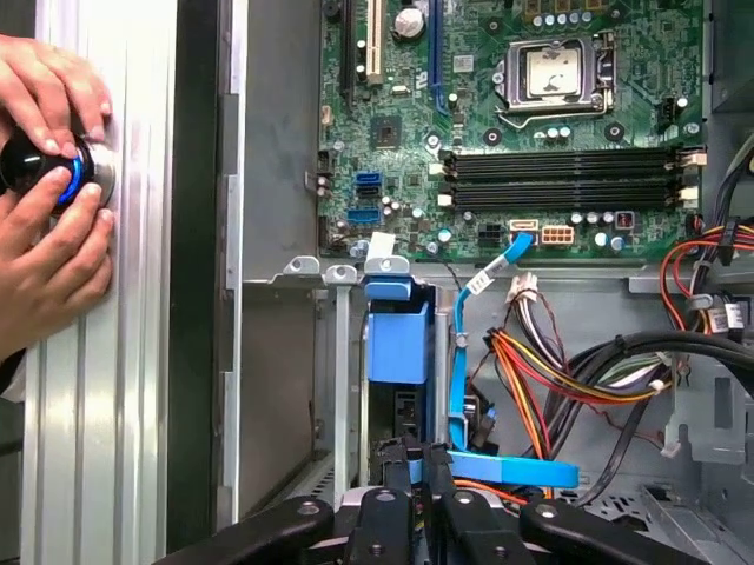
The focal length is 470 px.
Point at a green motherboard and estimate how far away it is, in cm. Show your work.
Pixel: (473, 111)
Endpoints: (321, 131), (701, 131)
Size in pixels = 701 - 321 = 380 px
Physical size ~ 24.1 cm
Distance = focal length * physical size / size in pixels = 470 * 24.1 / 380 = 29.8 cm
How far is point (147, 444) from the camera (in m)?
0.373
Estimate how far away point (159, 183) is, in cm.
37.5
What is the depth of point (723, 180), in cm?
28.0
